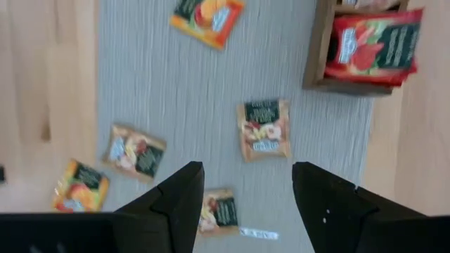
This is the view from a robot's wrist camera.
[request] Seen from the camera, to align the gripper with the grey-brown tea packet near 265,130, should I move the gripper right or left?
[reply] Right.
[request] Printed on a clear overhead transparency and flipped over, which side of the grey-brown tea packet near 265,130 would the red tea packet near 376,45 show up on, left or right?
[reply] Left.
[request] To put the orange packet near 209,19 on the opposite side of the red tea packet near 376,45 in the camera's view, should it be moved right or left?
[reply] Right.
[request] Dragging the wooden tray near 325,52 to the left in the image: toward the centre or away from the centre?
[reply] Toward the centre.
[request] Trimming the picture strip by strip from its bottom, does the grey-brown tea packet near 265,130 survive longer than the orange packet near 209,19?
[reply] No.
